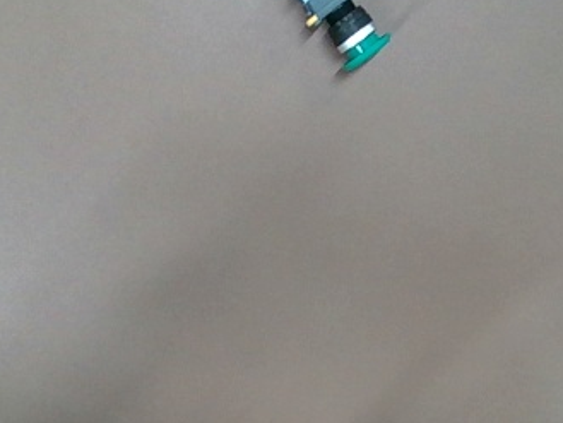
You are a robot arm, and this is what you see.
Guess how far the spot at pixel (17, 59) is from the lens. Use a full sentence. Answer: Judging by eye, the spot at pixel (17, 59) is 466 millimeters from the camera.
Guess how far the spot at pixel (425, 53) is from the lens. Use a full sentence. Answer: Judging by eye, the spot at pixel (425, 53) is 482 millimeters from the camera.
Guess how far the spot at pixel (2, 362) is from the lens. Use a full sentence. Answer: Judging by eye, the spot at pixel (2, 362) is 521 millimeters from the camera.
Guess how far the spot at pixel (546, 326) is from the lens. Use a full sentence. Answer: Judging by eye, the spot at pixel (546, 326) is 544 millimeters from the camera.
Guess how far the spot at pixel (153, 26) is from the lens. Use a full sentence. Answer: Judging by eye, the spot at pixel (153, 26) is 466 millimeters from the camera.
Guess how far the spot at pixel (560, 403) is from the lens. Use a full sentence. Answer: Judging by eye, the spot at pixel (560, 403) is 564 millimeters from the camera.
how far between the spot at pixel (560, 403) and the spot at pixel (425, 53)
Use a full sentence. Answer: The vector from the spot at pixel (560, 403) to the spot at pixel (425, 53) has a length of 323 millimeters.
